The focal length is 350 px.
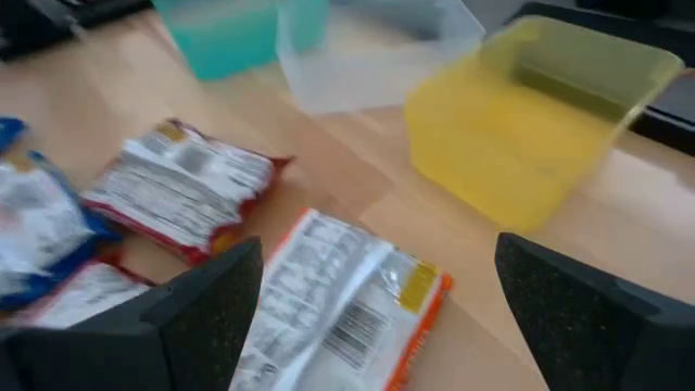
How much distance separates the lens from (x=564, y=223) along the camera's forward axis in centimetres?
25.6

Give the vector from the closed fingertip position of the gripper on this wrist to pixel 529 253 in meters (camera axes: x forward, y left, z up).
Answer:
(-0.019, -0.036, 0.004)

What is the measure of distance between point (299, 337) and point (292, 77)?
23.8 cm

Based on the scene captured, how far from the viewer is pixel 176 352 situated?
61mm

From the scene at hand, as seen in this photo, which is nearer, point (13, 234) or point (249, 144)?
point (13, 234)

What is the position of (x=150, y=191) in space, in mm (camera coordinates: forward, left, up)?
(263, 149, 4)

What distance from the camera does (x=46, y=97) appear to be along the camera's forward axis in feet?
1.338

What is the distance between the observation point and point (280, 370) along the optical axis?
17.2 centimetres

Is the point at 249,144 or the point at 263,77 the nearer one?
the point at 249,144

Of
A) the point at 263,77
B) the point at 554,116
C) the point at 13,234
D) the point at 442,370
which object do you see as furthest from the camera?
the point at 263,77

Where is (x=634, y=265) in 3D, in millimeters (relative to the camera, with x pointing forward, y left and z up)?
(232, -191, -46)

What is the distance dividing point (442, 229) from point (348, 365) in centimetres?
12.6

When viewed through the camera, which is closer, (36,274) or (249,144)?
(36,274)

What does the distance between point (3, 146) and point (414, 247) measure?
1.343 feet

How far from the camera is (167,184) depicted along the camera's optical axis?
26.6 cm

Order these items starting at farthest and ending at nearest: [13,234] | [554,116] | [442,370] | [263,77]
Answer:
[263,77] → [554,116] → [13,234] → [442,370]

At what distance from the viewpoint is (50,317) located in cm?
19.8

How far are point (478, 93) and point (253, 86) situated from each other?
0.238 meters

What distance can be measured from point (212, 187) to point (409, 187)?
15.3cm

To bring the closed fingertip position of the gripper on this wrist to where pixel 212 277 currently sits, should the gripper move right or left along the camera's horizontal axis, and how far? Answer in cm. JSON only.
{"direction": "left", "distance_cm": 4.0}

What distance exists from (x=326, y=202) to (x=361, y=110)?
0.122 metres

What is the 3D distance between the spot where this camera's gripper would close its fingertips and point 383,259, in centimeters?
10.0

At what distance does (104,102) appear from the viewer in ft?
1.283

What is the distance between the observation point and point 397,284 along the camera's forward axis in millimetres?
199

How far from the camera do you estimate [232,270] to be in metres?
0.083

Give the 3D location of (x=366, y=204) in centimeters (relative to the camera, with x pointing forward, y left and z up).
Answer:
(27.9, -1.4, -0.6)

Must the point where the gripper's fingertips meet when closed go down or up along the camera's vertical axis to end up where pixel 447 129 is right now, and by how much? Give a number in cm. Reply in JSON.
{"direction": "up", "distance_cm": 6.5}
